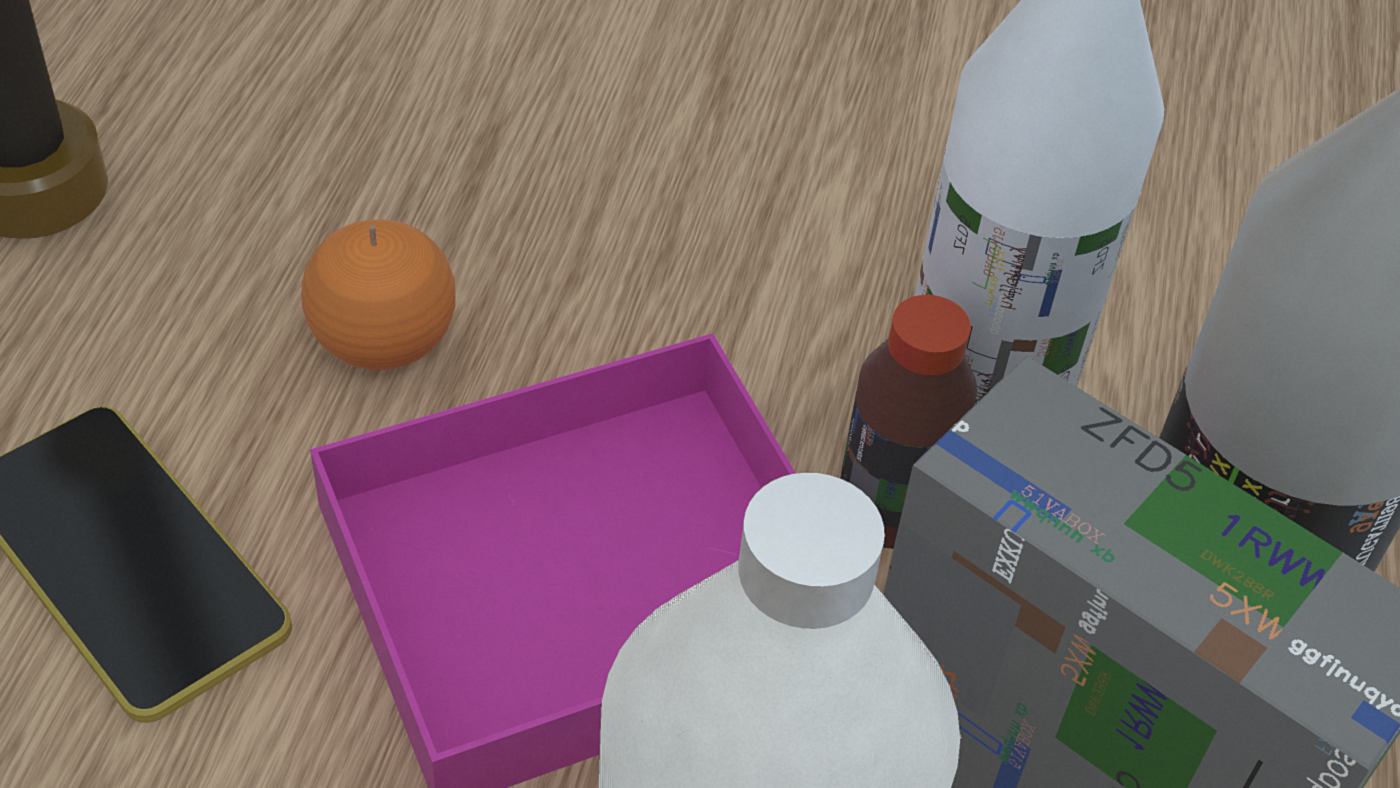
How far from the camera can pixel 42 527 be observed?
0.755 meters

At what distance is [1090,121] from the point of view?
2.165 feet

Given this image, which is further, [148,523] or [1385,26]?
[1385,26]

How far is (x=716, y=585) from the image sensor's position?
0.427m

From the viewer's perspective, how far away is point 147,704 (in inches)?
27.73

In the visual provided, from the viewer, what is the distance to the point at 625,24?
3.279 ft

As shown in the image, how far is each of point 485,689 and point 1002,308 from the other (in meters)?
0.249

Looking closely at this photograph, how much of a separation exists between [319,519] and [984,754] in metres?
0.308

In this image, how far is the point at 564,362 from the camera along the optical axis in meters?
0.840

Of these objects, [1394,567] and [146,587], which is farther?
[1394,567]

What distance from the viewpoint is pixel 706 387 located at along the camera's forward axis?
82.7 cm

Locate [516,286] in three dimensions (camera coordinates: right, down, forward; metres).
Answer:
(-0.085, -0.050, 0.869)

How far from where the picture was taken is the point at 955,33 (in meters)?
1.011

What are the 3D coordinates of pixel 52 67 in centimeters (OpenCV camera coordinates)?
(-32.9, -16.6, 95.0)

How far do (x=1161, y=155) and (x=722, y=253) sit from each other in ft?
0.790

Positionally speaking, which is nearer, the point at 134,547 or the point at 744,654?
the point at 744,654

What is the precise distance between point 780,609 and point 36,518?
46.1cm
